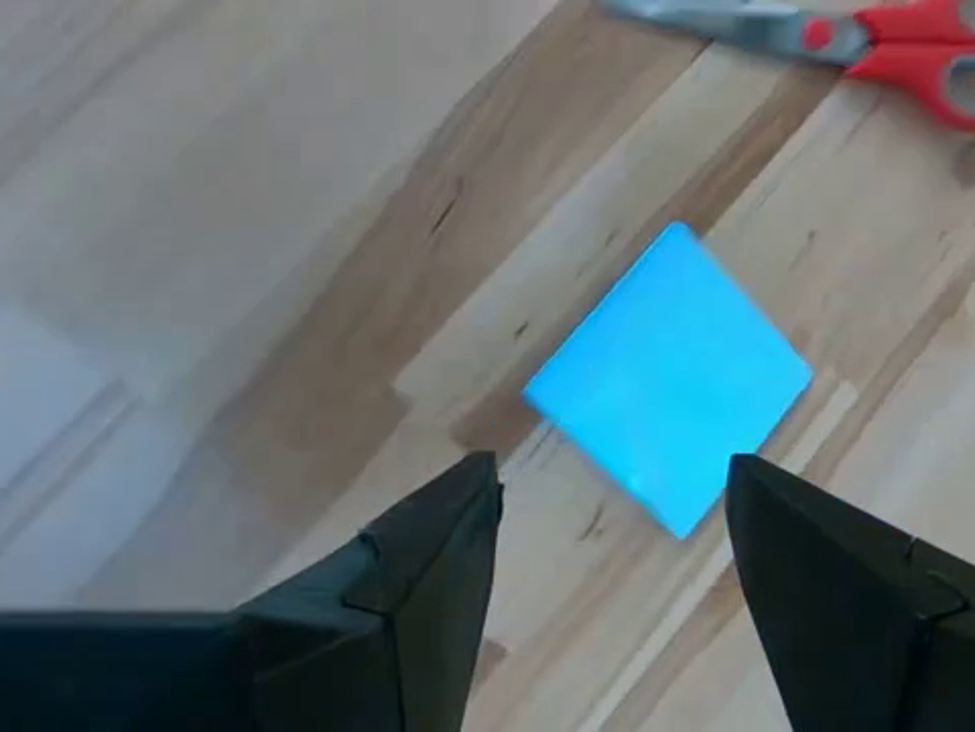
### how far from the scissors seen at (911, 47) are the gripper tips right now
1) 22.6 centimetres
2) 71.4 centimetres
3) 126.8 centimetres
4) 40.2 centimetres
1

